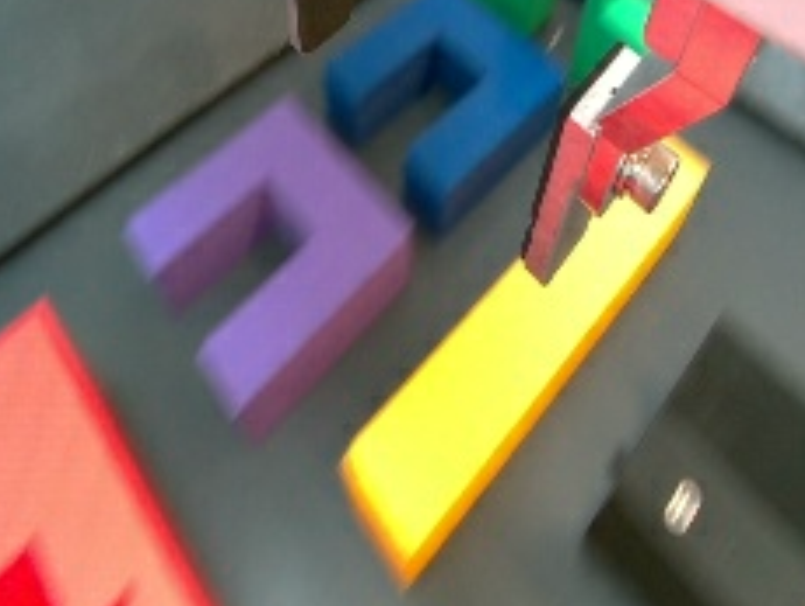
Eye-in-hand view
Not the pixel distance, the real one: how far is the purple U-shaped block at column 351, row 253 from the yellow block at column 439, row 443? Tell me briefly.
Around 8.0 cm.

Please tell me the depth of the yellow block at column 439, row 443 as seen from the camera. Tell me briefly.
Close to 20.5 cm.

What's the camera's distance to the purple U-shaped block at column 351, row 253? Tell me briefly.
Close to 25.4 cm.

